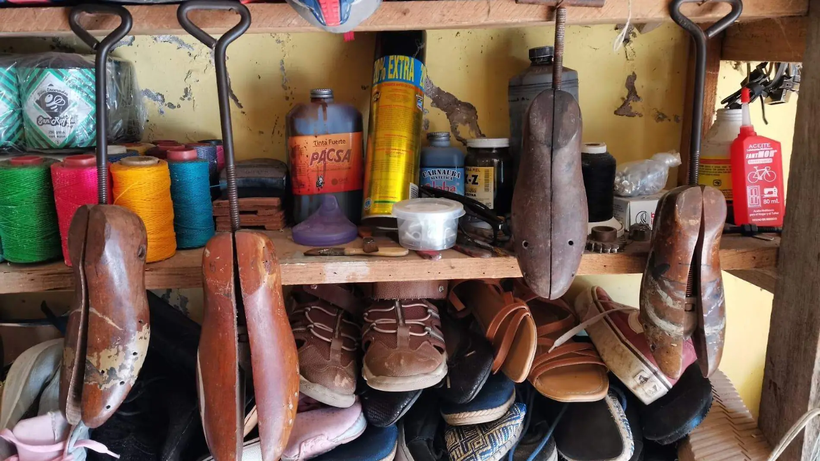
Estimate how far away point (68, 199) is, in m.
0.603
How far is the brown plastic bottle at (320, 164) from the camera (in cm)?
77.9
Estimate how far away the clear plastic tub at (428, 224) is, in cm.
66.2
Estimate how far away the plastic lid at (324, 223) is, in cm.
71.8
